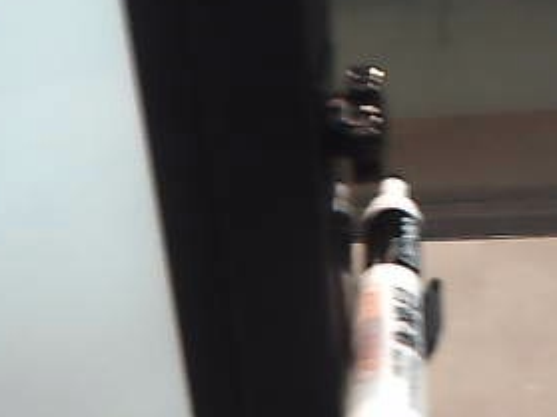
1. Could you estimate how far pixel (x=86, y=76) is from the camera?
About 17.3 centimetres.
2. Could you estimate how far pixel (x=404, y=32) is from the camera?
About 181.4 centimetres.
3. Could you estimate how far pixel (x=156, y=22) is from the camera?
About 16.3 centimetres.
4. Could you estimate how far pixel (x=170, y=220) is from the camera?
About 18.5 centimetres.
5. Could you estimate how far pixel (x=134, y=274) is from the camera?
About 19.3 centimetres.
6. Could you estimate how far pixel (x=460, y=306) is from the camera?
About 175.3 centimetres.
